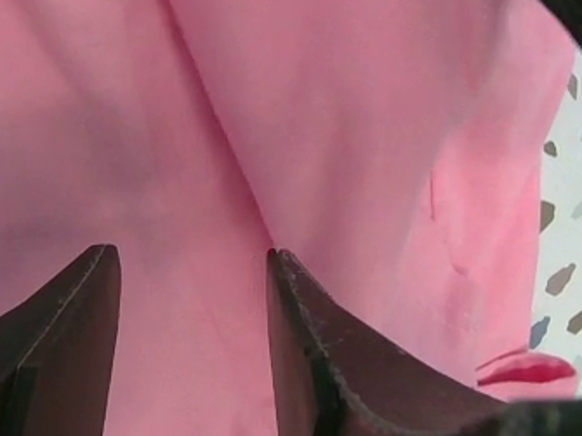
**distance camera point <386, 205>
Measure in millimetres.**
Approximately 208 mm.

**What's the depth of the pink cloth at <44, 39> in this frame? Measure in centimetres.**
Approximately 15.5 cm.

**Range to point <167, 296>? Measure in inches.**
Approximately 7.9 in.

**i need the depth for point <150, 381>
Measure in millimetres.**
Approximately 206 mm.

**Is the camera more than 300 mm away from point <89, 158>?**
No.

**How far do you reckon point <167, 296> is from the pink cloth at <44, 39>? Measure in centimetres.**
Approximately 8.3 cm.

